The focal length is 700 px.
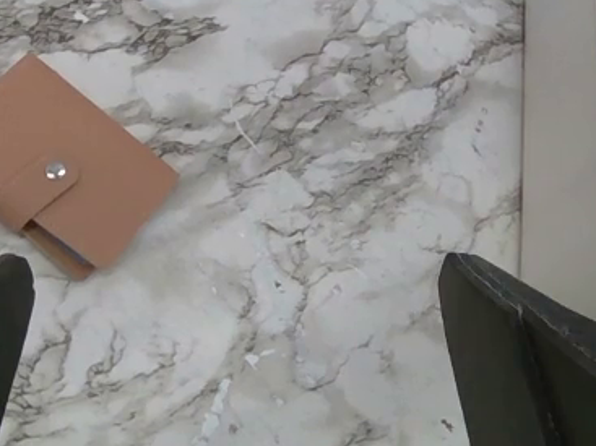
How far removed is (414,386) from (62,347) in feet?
0.685

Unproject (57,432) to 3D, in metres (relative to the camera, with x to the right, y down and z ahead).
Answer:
(-0.116, 0.100, 0.339)

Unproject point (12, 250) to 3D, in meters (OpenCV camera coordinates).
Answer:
(-0.145, 0.014, 0.353)

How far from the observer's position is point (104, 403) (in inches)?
13.88

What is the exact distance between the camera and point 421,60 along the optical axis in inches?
20.25

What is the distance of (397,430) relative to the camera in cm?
42.0

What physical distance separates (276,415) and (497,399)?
28.5cm

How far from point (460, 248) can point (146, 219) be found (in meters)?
0.220

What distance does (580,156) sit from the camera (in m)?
0.466

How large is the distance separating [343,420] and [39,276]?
0.186 m

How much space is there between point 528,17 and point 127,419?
442 mm

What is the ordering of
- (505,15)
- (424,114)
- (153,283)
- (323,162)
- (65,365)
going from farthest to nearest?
(505,15) > (424,114) > (323,162) > (153,283) > (65,365)

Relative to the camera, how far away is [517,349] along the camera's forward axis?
0.109 meters

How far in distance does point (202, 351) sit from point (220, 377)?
1.7 cm

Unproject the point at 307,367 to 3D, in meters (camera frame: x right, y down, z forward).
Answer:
(0.005, 0.082, 0.407)

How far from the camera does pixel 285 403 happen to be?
0.394 metres

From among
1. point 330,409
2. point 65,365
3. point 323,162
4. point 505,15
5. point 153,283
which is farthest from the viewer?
point 505,15

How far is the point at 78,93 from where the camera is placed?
370 millimetres

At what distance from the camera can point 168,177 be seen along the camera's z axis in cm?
37.8

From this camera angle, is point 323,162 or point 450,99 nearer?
point 323,162

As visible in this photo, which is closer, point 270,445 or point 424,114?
point 270,445

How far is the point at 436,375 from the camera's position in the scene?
44.2 cm

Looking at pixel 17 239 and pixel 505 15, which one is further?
pixel 505 15
